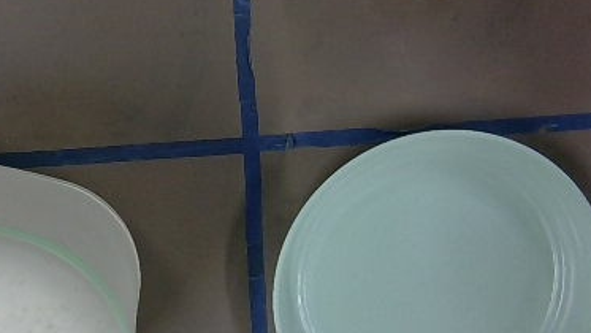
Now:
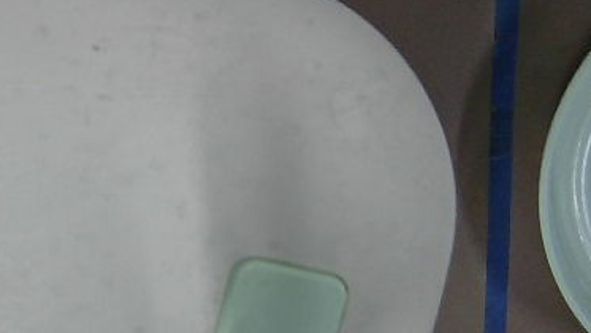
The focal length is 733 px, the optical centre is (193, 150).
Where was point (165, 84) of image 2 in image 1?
out of view
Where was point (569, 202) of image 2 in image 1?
[300, 312]
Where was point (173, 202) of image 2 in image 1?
out of view
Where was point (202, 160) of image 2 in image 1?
out of view
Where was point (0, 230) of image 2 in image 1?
out of view
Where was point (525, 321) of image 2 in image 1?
out of view
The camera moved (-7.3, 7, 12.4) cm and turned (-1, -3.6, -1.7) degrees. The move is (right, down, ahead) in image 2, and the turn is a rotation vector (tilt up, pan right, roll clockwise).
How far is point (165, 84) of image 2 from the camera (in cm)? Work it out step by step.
In image 1: out of view, so can't triangulate
Depth ≈ 15.1 cm
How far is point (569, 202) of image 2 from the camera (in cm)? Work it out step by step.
In image 1: (300, 312)
Lens distortion: small
Corrected for the turn = (300, 312) rotated by (1, 3.6, 1.7) degrees = (342, 304)
Shift in x = 342 - 569 = -227 px
Pixels from centre = 342 - 193 = 149 px
Depth = (focal length · move right - pixels from centre · move ahead) / shift = (733 · (-7.3) - 149 · 12.4) / (-227) = (-5350.9 - 1847.6) / (-227) = -7198.5 / (-227) = 31.7 cm
